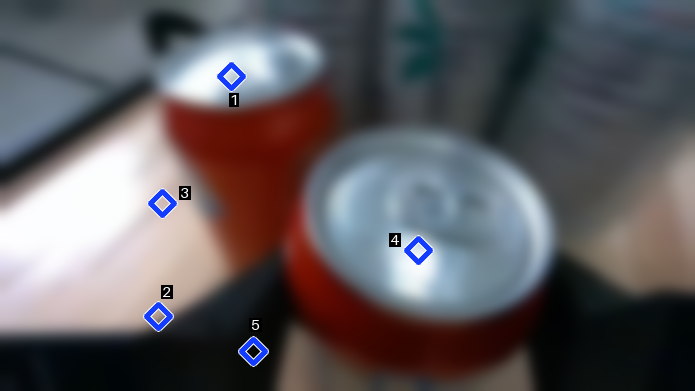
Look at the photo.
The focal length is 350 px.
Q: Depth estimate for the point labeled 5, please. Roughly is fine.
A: 7 cm
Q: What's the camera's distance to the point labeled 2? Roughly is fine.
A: 23 cm
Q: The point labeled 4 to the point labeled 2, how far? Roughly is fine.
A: 22 cm
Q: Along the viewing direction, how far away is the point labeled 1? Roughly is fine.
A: 12 cm
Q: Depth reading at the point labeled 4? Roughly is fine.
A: 7 cm
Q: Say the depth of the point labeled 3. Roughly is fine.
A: 30 cm
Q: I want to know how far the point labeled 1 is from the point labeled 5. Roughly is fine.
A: 9 cm
